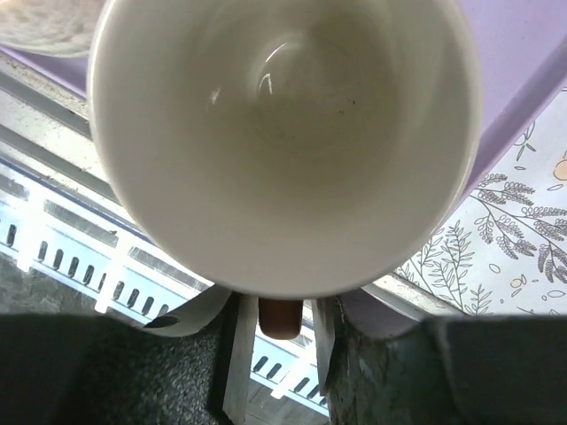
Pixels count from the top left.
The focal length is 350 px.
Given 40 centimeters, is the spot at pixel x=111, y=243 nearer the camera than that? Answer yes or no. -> Yes
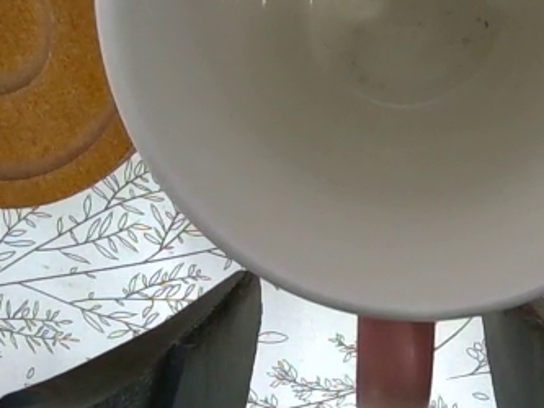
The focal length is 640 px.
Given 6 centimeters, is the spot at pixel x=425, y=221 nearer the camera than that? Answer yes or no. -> No
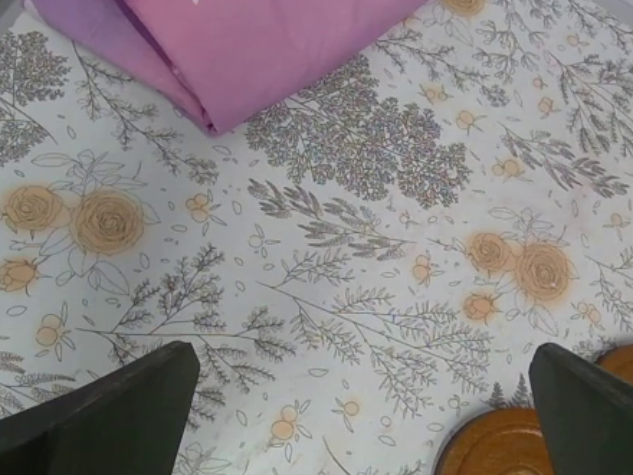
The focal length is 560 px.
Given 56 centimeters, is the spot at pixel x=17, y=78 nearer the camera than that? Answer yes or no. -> Yes
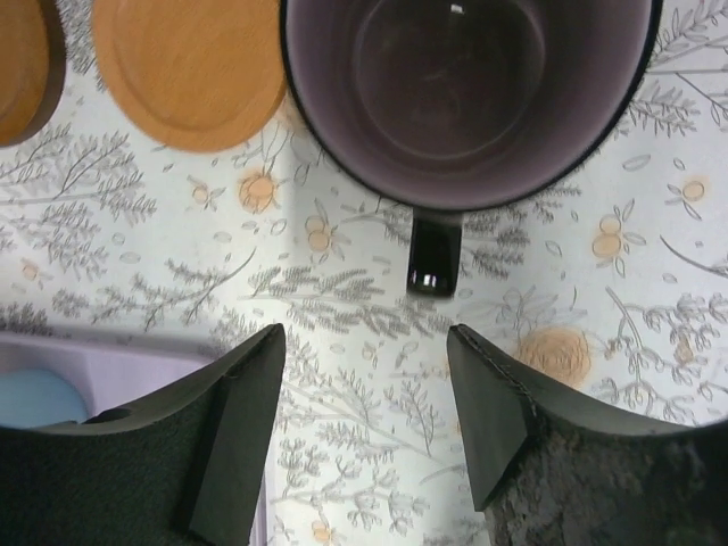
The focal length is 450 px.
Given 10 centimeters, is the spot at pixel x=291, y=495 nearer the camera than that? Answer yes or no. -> No
